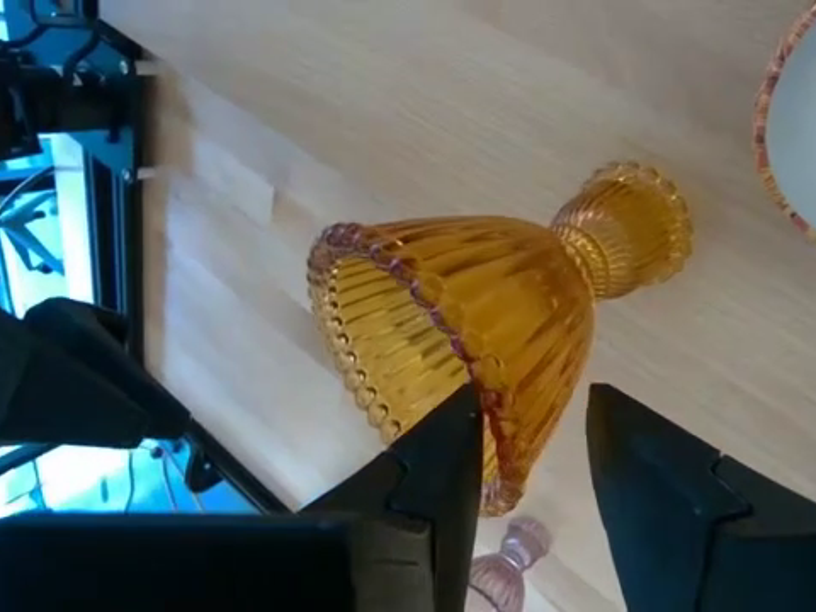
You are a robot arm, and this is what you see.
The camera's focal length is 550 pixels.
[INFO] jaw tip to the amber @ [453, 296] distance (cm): 2.8
